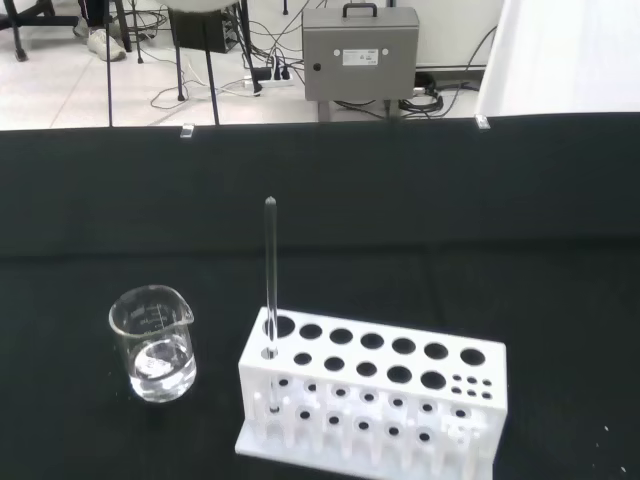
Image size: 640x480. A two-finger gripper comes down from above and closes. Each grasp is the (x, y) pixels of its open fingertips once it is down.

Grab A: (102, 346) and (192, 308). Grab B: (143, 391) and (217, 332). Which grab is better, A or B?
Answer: A

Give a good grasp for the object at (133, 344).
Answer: [[104, 345], [200, 317]]

